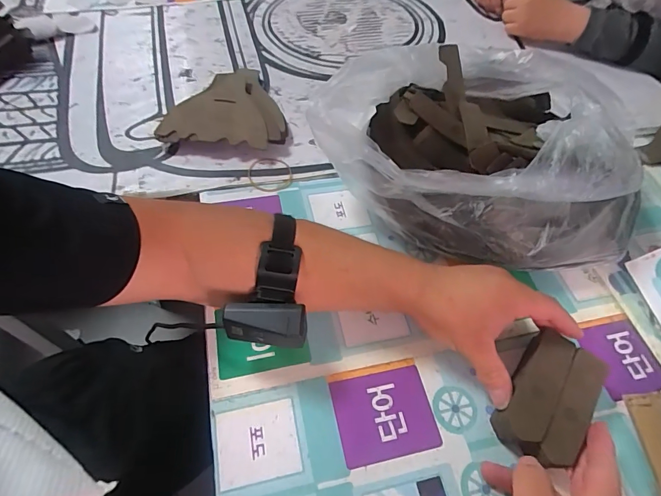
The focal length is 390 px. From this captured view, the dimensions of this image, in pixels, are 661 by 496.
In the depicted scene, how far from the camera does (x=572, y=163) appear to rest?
1.262ft

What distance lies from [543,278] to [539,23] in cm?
50.9

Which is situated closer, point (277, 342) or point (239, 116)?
point (277, 342)

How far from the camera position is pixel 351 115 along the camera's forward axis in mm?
446

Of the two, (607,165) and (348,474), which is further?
(607,165)

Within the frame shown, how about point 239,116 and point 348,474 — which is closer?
point 348,474

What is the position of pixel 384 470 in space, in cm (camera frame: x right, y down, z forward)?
(4.5, 18.7, 33.1)

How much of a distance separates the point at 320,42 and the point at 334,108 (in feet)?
1.171

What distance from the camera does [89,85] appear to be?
2.046 ft

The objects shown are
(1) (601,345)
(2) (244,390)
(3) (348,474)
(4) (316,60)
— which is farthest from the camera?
(4) (316,60)

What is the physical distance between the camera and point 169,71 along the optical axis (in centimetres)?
65.9

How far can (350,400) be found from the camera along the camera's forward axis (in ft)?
1.192

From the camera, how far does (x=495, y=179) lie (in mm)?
392

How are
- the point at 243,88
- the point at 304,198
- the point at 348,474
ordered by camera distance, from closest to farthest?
the point at 348,474 < the point at 304,198 < the point at 243,88

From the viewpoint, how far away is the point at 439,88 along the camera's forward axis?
1.708 feet

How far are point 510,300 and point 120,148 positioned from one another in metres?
0.522

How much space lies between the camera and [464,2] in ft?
2.699

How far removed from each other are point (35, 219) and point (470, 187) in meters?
0.368

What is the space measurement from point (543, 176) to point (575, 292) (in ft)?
0.468

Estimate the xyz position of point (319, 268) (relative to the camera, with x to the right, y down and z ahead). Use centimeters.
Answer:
(-1.0, 1.8, 35.4)

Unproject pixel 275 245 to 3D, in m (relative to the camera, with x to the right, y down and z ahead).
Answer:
(-0.049, -0.002, 0.353)

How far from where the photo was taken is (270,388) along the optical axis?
0.363 meters

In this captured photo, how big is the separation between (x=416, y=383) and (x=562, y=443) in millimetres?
123
